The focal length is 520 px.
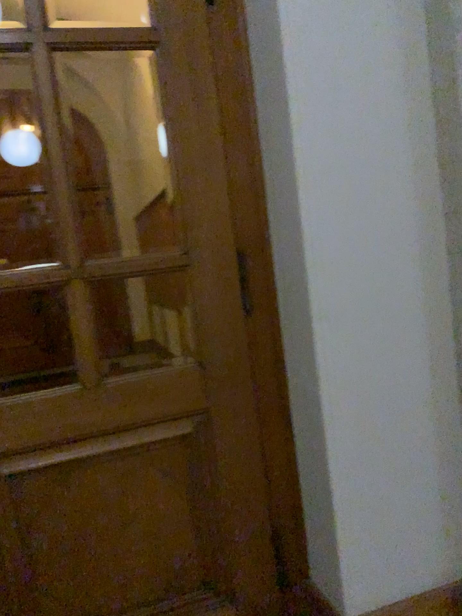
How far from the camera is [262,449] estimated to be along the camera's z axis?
181 cm

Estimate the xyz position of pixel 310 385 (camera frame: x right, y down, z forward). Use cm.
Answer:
(25, 26, 160)

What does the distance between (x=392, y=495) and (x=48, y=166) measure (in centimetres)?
150

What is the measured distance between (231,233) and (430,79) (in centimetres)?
78

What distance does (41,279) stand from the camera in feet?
5.03

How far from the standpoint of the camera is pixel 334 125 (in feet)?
5.10

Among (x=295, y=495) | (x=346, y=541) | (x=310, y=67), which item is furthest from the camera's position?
(x=295, y=495)

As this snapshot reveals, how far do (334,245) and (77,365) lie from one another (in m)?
0.87

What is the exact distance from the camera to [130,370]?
5.40ft

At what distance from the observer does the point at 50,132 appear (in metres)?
1.54

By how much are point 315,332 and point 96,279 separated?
0.70 metres

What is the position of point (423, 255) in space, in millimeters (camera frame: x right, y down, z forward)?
(629, -150, 1675)

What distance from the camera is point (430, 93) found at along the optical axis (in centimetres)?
161

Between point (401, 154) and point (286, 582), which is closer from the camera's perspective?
point (401, 154)

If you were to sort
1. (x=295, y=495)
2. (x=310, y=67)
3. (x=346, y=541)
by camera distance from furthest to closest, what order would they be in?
(x=295, y=495) > (x=346, y=541) > (x=310, y=67)

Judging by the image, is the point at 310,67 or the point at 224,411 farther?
the point at 224,411

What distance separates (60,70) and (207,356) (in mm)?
998

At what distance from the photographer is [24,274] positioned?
152 cm

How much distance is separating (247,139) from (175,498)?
122 centimetres

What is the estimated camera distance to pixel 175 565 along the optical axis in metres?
1.72

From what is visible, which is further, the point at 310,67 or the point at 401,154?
the point at 401,154

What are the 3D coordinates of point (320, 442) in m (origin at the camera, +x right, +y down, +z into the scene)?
(0.28, 0.44, 1.60)

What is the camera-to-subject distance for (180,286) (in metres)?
1.68
